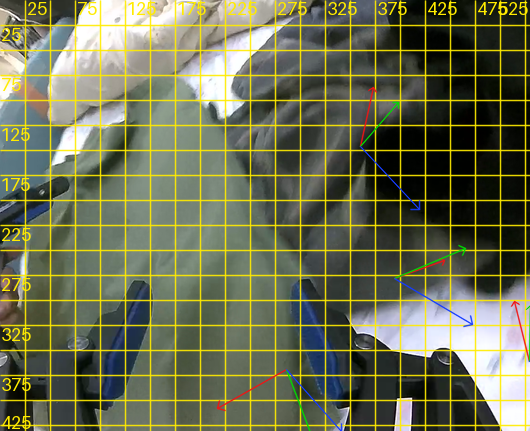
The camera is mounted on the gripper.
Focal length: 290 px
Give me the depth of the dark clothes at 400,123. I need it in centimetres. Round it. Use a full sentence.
The dark clothes at 400,123 appear at a camera distance of 14 cm.
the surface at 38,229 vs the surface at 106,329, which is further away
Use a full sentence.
Seen from the camera, of the surface at 38,229 and the surface at 106,329 the further one is the surface at 38,229.
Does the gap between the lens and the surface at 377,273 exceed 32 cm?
Nope.
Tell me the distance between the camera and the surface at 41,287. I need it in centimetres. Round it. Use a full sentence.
The camera is separated from the surface at 41,287 by 35 cm.
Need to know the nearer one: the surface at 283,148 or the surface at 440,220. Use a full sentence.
Of the surface at 440,220 and the surface at 283,148, the one nearer the lens is the surface at 440,220.
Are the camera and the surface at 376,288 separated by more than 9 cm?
Yep.
